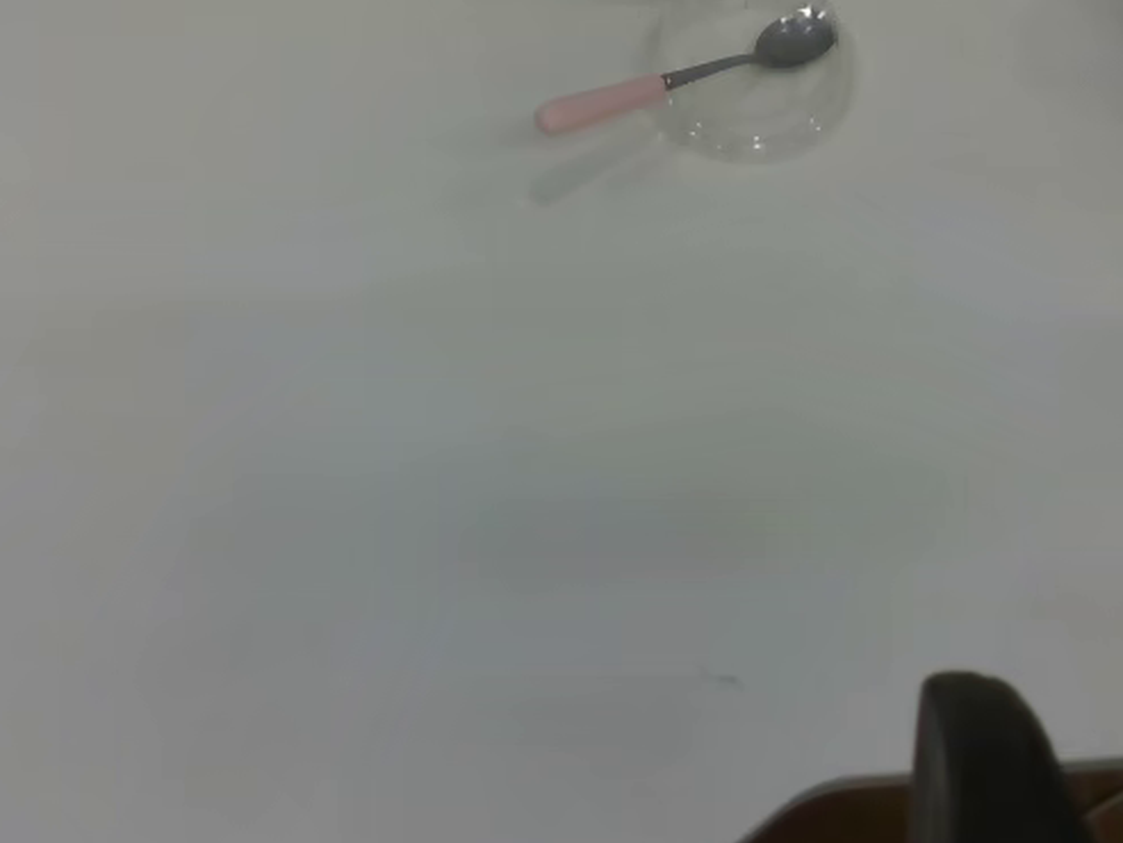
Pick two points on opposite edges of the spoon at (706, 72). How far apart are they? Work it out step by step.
True size ≈ 12.8 cm
Endpoints: (544, 131), (831, 27)
Apparent size = √((831 − 544)² + (131 − 27)²) = 305 px
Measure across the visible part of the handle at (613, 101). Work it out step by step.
True size ≈ 5.6 cm
Endpoints: (536, 122), (666, 88)
Apparent size = √((666 − 536)² + (122 − 88)²) = 134 px
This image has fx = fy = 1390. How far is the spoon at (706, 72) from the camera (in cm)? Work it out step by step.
Depth = focal length × true size / apparent size = 1390 × 12.8 / 305 = 58.3 cm
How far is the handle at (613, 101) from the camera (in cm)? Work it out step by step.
Depth = focal length × true size / apparent size = 1390 × 5.6 / 134 = 58.1 cm
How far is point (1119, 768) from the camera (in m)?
0.476
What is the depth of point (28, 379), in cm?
52.3
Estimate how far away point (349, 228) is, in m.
0.550
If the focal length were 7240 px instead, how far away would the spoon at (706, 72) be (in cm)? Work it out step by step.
Depth = focal length × true size / apparent size = 7240 × 12.8 / 305 = 303.8 cm
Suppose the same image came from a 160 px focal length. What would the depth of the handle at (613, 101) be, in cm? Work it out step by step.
Depth = focal length × true size / apparent size = 160 × 5.6 / 134 = 6.7 cm
